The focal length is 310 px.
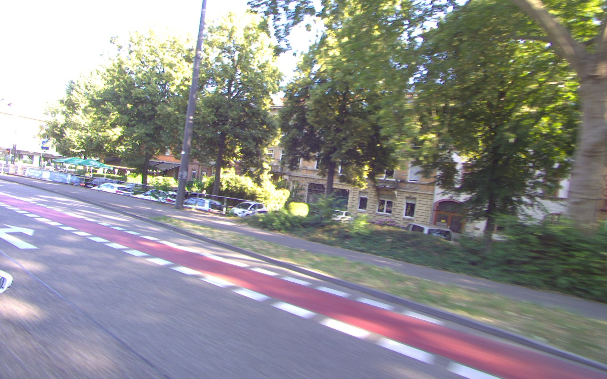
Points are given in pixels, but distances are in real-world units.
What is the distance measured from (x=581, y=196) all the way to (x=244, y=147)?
21393 millimetres

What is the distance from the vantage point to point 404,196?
32.4 m

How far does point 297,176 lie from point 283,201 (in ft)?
17.9

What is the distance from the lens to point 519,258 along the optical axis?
24.1 ft

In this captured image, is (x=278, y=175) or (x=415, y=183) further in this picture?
(x=278, y=175)

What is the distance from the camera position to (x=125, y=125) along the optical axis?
31.2 meters

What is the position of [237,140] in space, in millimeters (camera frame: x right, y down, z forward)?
(-6661, -5448, 30795)

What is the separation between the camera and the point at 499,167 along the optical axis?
54.7 feet

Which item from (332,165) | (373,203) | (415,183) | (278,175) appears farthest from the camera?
(278,175)

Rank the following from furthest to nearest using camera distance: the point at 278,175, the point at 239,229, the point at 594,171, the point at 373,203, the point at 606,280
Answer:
the point at 278,175, the point at 373,203, the point at 239,229, the point at 594,171, the point at 606,280

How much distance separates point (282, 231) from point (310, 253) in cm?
360

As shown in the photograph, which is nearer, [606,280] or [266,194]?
[606,280]

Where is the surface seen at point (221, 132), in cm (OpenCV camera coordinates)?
(-747, -568, 2802)

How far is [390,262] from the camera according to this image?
325 inches

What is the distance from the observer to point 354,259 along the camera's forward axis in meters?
8.15

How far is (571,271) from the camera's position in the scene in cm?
683

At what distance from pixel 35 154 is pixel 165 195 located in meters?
83.3

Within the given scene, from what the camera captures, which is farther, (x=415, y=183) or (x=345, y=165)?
(x=415, y=183)

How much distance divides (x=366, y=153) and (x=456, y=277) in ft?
46.8

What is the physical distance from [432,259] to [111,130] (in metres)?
29.2

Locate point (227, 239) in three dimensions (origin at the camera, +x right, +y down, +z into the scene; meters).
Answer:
(-2.21, 1.14, 8.89)

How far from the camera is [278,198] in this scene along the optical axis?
108ft

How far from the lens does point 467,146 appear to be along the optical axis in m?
14.3
